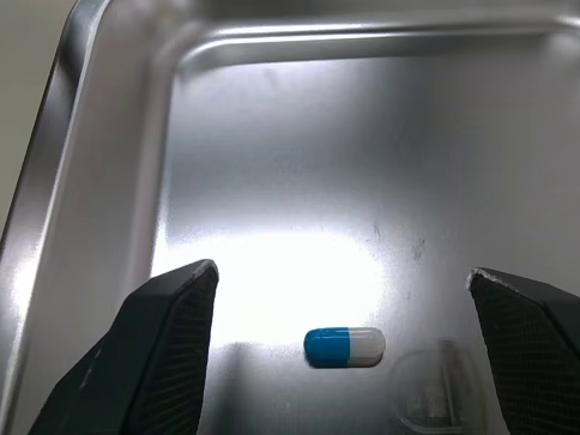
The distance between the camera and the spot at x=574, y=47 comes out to 17.2 cm.
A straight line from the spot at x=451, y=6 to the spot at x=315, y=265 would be 11.3 cm long.
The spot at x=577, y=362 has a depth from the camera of 6.3 cm.
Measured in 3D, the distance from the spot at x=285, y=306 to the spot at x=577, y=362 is 7.2 cm.
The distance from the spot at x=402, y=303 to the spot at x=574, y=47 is 12.6 cm.
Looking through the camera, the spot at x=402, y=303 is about 12.0 cm away.
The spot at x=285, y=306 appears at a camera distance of 12.2 cm.
